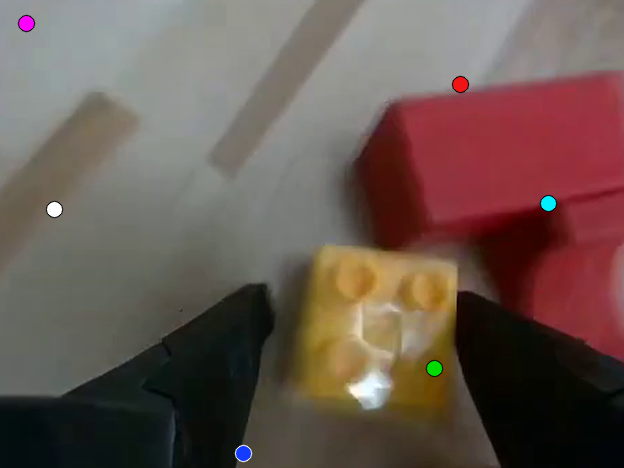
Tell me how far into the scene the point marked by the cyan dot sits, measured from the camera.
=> 3.8 inches
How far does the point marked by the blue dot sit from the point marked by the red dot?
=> 4.6 inches
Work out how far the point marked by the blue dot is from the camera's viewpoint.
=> 4.0 inches
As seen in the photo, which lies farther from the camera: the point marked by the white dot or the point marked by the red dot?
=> the point marked by the red dot
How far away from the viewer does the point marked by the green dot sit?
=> 3.6 inches
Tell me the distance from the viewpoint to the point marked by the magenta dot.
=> 4.7 inches
